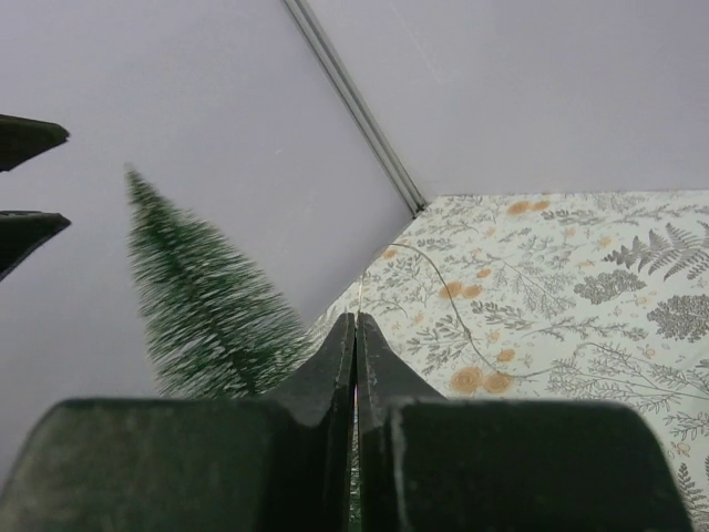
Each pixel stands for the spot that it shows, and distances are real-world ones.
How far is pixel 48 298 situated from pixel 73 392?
0.536ft

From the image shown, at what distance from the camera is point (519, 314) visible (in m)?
0.553

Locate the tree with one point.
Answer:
(201, 305)

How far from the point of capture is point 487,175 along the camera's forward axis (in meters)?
0.796

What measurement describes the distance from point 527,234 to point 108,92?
2.293 feet

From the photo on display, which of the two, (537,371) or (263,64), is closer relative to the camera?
(537,371)

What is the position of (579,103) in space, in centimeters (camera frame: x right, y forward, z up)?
(29.4, 57.3, 22.2)

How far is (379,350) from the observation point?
0.107m

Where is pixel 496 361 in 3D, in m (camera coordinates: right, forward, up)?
(0.163, 0.513, -0.108)

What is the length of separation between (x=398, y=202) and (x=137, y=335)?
23.61 inches

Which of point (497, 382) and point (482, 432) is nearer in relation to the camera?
point (482, 432)

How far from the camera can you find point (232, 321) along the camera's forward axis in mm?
264

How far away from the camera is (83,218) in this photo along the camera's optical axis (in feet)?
2.256

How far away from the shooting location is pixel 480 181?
2.693 ft

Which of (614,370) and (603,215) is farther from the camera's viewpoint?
(603,215)

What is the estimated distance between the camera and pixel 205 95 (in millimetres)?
756

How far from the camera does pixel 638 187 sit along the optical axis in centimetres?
60.1

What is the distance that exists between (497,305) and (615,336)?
0.522ft
